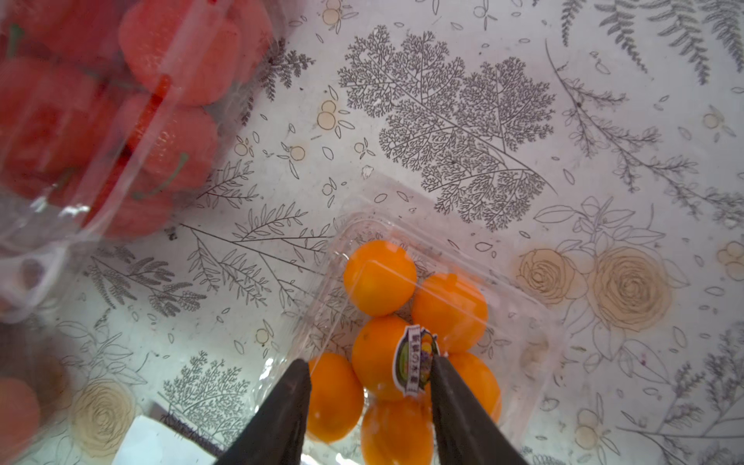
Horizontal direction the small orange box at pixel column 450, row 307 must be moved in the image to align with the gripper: left.
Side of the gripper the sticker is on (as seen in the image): right
